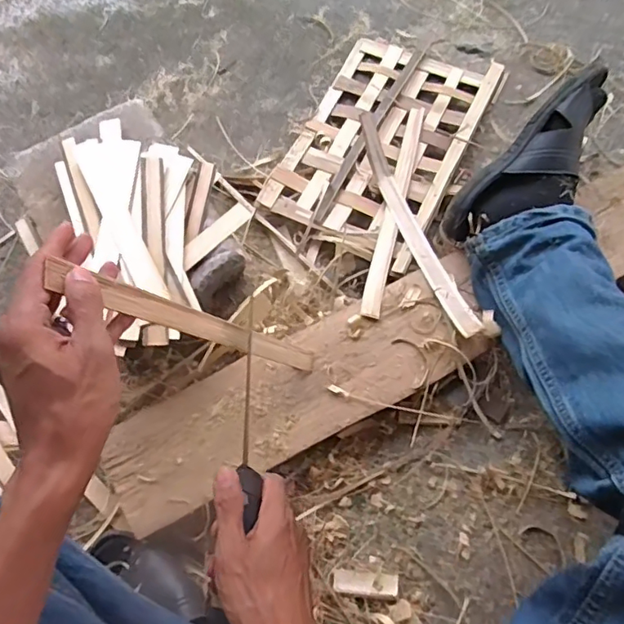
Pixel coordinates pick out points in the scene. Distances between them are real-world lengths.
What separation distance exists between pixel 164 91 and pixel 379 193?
38.5 cm

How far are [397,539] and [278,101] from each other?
639mm

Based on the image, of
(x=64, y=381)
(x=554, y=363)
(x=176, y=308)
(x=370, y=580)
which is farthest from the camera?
(x=370, y=580)

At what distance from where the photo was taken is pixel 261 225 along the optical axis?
2.455 ft

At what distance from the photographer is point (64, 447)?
30.4 centimetres

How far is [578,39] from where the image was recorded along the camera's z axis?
827mm

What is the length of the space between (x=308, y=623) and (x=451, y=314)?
35.8 centimetres

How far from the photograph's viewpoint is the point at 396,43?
840mm

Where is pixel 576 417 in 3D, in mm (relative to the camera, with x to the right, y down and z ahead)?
(224, 90, 453)

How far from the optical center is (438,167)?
0.74m

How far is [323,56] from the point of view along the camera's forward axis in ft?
2.76

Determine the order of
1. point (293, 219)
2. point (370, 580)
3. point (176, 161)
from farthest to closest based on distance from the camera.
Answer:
point (293, 219) → point (176, 161) → point (370, 580)

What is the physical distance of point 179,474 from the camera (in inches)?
23.06

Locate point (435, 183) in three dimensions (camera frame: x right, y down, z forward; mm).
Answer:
(166, -173, 720)

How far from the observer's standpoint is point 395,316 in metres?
0.64

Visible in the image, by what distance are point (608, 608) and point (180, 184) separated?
571 mm

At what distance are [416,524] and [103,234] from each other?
476mm

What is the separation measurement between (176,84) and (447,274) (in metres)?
0.53

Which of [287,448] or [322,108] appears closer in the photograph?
[287,448]

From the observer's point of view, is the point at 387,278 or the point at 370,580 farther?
the point at 387,278

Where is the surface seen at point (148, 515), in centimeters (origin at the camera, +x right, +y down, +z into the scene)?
(-17.4, 21.7, 57.1)

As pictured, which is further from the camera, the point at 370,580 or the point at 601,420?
the point at 370,580

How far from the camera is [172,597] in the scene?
1.772ft
